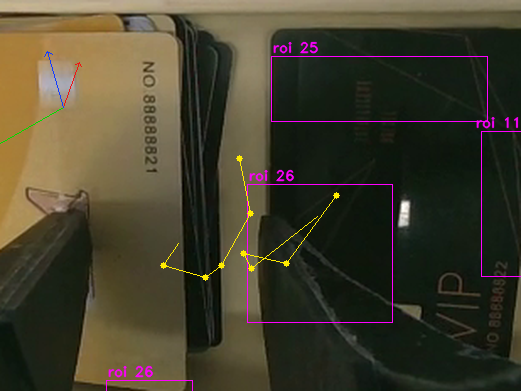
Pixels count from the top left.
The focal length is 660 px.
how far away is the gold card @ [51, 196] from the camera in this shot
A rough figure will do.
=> 151 millimetres.
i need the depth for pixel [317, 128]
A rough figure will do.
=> 164 millimetres.
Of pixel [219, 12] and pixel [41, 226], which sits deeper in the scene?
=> Pixel [219, 12].
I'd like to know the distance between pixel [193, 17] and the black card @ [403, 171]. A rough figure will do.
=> 63 millimetres.
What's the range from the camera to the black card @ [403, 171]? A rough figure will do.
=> 164 millimetres.
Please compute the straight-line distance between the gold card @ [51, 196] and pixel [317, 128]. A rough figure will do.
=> 66 millimetres.
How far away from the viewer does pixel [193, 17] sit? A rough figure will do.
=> 157 millimetres.
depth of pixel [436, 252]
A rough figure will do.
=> 169 millimetres.
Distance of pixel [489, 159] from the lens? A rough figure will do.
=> 160 millimetres.
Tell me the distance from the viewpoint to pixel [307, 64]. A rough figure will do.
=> 158 millimetres.
